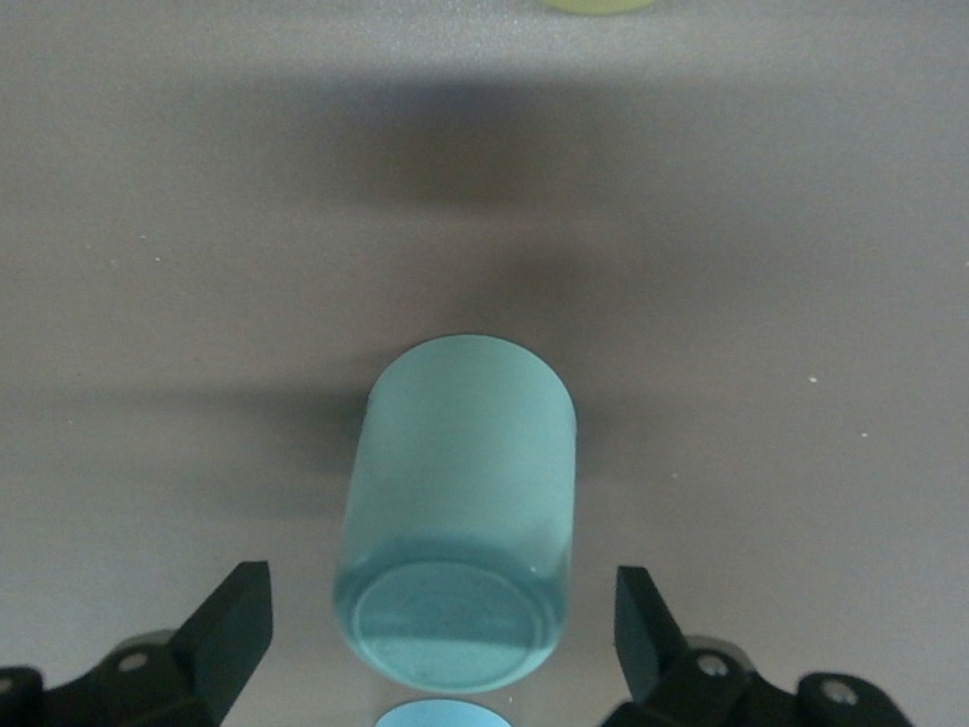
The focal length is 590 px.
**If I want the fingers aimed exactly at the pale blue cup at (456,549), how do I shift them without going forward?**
right 0.4 cm, up 2.5 cm

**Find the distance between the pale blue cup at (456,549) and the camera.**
12.6 cm

